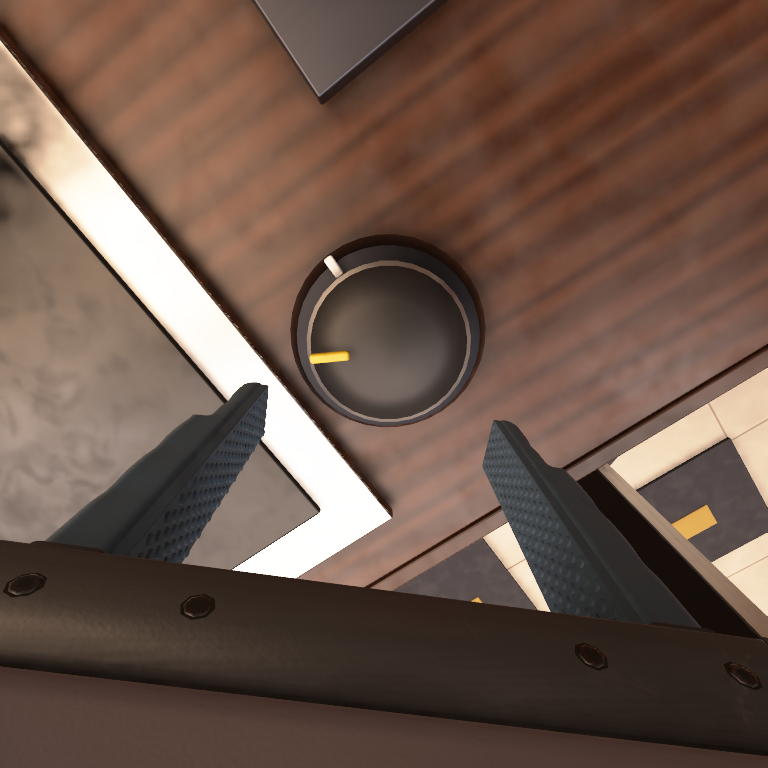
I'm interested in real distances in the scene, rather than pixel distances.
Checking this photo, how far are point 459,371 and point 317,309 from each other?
3.83 inches

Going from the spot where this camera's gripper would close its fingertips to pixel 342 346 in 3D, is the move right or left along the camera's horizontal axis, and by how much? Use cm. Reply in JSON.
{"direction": "left", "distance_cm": 2.2}

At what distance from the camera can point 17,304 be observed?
11.91 inches

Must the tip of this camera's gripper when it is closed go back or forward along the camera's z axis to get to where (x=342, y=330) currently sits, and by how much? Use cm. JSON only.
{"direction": "forward", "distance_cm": 6.6}

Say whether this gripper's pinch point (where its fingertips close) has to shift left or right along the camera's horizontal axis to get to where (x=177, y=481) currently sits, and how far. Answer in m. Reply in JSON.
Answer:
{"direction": "left", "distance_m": 0.050}

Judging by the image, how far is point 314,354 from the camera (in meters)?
0.273

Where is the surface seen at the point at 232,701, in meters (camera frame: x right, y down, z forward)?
(-0.018, 0.037, 0.053)

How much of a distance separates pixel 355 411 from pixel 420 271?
3.86 inches

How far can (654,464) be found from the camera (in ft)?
4.515

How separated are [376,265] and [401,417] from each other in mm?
98

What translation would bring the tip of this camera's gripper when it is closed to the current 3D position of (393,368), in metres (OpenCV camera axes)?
(0.008, -0.029, 0.072)

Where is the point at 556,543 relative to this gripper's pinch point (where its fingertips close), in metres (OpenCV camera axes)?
(0.051, 0.026, -0.078)

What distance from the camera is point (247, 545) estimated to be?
0.357 m

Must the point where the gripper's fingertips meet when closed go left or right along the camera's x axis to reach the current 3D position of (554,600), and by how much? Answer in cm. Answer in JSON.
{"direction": "right", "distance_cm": 4.9}

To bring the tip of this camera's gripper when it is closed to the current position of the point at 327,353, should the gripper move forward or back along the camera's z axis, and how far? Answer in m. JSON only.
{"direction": "forward", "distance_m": 0.065}

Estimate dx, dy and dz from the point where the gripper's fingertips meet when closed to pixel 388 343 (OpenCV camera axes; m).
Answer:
(0.005, -0.044, 0.068)

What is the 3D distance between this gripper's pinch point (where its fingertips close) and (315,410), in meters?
0.149

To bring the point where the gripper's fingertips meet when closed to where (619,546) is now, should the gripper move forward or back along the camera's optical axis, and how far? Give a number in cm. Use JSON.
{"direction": "back", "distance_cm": 8.8}

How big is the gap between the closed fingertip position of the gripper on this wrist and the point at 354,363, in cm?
7.9

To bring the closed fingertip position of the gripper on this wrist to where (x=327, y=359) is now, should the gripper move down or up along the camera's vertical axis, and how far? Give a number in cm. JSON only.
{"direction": "up", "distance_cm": 3.4}
